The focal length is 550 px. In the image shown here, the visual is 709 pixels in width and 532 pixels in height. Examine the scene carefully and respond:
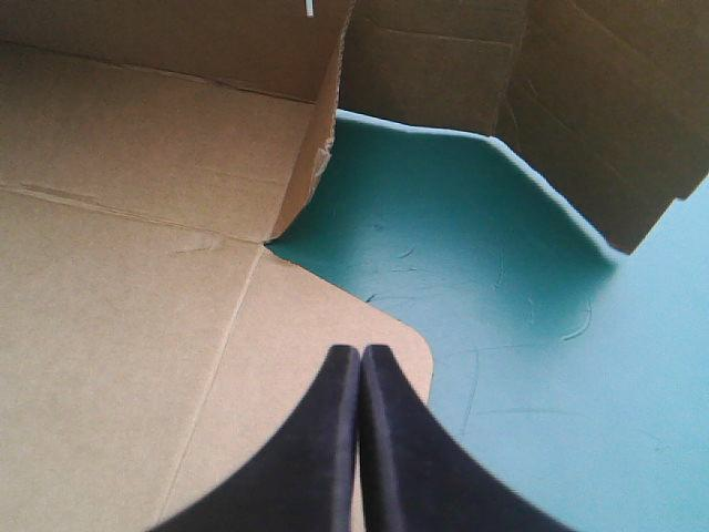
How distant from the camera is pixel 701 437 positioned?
8.90 inches

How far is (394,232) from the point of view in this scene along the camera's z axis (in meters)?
0.276

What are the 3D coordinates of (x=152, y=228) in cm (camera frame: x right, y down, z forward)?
(-10.2, -0.6, 27.8)

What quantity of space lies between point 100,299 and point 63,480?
0.256 feet

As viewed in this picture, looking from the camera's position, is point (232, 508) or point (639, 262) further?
point (639, 262)

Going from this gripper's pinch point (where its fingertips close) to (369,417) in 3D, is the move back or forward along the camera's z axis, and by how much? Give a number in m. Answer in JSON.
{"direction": "back", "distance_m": 0.030}

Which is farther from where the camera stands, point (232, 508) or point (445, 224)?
point (445, 224)

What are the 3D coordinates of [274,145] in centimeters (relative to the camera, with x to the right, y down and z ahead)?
(-4.4, -5.3, 30.4)

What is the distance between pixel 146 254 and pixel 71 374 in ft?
0.206

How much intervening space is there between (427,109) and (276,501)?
10.29 inches

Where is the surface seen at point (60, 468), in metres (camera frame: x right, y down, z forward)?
(-0.121, 0.094, 0.228)

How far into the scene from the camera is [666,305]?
0.253 m

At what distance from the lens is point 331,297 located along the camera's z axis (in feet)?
0.843

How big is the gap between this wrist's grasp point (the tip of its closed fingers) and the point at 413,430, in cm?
3.9

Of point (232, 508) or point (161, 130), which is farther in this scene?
point (161, 130)

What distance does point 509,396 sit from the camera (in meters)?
0.236

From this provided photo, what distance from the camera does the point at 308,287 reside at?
260mm

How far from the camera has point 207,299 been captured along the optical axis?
25.9 centimetres

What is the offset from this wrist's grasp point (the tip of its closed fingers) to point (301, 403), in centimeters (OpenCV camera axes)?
(-1.0, -0.5, -3.1)

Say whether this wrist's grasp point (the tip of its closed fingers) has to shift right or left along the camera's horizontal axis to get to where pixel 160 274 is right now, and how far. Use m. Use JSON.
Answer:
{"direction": "left", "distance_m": 0.095}

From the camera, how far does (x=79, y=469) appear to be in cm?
22.7

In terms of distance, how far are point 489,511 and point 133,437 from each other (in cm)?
20.8

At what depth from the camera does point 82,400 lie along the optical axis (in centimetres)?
24.0

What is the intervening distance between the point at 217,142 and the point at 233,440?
160 millimetres

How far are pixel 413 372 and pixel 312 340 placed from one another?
0.155 feet
